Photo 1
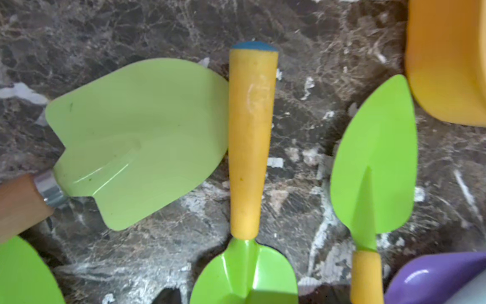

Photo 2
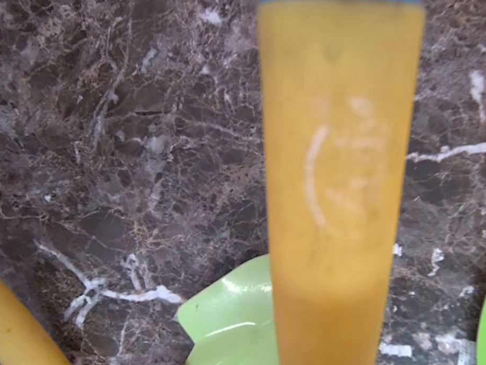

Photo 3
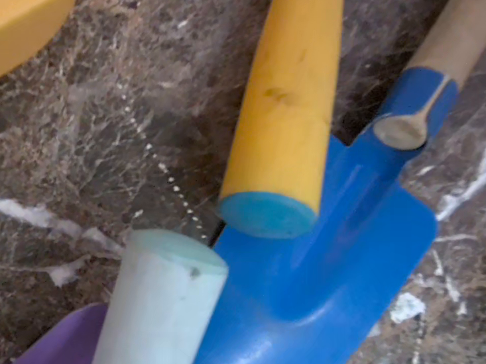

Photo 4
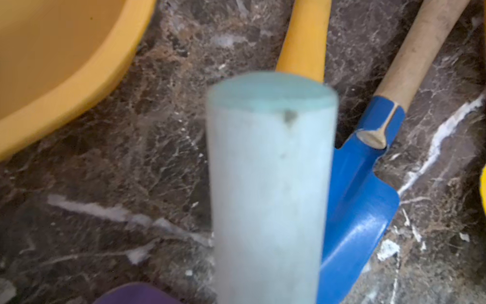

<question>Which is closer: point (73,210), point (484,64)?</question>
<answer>point (73,210)</answer>
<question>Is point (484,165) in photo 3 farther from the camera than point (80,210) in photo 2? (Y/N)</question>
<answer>N</answer>
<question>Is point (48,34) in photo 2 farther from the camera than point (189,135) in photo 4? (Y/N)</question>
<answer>Y</answer>
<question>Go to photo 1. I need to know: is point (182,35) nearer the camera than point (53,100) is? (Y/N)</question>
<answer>N</answer>
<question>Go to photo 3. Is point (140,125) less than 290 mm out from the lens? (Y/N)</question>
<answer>Y</answer>
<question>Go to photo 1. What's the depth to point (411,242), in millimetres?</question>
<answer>213 mm</answer>
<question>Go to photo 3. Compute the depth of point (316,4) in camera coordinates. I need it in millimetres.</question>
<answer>154 mm</answer>
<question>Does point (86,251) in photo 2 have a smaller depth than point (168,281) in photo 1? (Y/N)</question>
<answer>N</answer>
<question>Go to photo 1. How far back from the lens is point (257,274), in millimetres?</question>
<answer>182 mm</answer>
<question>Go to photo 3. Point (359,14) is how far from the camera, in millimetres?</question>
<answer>193 mm</answer>
